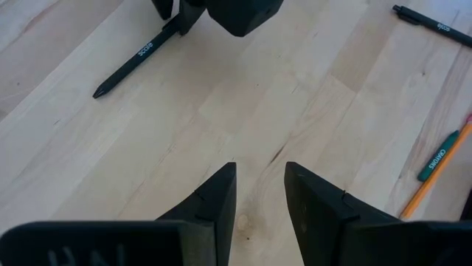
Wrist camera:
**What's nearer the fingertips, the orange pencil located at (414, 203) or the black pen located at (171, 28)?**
Pretty sure it's the black pen.

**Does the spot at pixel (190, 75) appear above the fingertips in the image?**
Yes.

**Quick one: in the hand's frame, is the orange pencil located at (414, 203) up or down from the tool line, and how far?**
Shift 4.5 inches down.

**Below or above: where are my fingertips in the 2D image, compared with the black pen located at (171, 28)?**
In the 2D image, the fingertips are below the black pen located at (171, 28).

